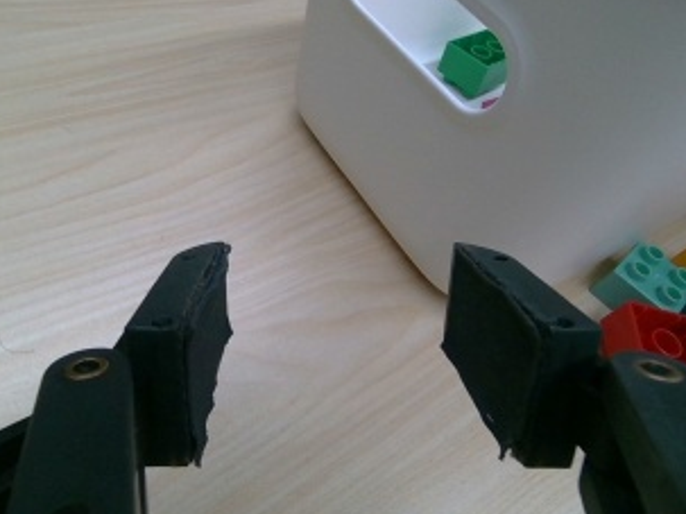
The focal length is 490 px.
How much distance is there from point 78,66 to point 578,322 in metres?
0.281

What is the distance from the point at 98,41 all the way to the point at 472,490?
0.298 m

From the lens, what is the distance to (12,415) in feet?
0.511

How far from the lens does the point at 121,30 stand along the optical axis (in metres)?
0.285

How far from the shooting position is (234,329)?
19.5 cm

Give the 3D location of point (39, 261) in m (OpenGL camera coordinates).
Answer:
(-0.124, -0.002, -0.190)

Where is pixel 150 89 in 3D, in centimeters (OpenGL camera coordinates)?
(-10.6, 9.3, -26.2)

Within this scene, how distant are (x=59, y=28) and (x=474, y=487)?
12.56 inches

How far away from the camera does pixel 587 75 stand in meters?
0.132

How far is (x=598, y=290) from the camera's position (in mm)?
249

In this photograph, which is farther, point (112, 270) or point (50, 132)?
point (50, 132)

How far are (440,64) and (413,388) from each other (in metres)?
0.209

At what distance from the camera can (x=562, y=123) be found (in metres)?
0.144

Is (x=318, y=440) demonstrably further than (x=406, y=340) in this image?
No

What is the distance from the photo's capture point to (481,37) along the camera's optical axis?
31.5 cm

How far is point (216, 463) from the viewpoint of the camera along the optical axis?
16.5 cm

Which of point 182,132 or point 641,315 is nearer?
point 641,315

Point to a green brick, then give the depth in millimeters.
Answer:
(474,62), 296 millimeters
